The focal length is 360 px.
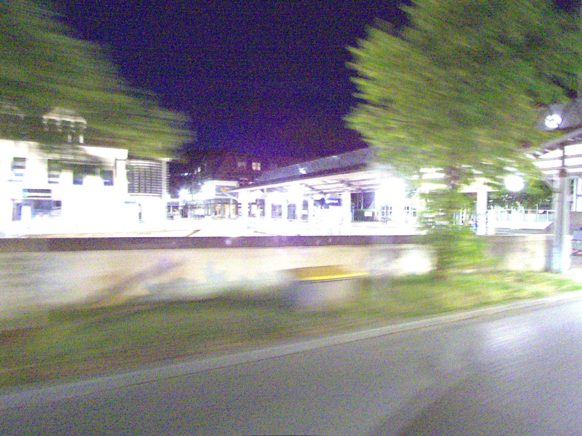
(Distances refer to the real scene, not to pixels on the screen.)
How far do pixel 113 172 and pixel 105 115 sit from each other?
0.60m

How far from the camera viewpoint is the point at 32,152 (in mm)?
3854

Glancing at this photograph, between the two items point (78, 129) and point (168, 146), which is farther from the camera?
point (168, 146)

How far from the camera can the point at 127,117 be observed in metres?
3.81

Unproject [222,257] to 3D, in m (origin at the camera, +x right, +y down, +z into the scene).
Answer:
(-1.22, 0.68, 6.35)

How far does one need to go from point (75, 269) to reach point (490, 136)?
25.1ft

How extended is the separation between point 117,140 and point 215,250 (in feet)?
7.74

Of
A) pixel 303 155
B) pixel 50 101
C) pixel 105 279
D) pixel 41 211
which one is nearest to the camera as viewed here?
pixel 50 101

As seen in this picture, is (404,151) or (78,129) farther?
(404,151)

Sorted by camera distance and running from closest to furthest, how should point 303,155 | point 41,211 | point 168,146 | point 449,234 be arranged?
1. point 168,146
2. point 449,234
3. point 41,211
4. point 303,155

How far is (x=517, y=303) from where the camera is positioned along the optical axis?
6.40 metres

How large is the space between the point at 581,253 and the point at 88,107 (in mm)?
19879

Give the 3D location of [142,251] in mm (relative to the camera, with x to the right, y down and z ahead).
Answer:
(-2377, 510, 5703)

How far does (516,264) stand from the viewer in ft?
34.0

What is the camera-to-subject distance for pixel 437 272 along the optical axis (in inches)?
283

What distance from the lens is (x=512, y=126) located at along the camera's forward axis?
6394 millimetres

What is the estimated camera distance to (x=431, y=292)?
20.7ft

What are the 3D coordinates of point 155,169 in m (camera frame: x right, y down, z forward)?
(-12.39, -4.29, 32.66)

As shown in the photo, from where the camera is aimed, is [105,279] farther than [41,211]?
No

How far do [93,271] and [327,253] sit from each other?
425 centimetres

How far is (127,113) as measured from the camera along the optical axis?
3.76 m

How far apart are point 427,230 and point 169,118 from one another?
17.5 feet

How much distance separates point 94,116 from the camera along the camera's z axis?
3632 mm
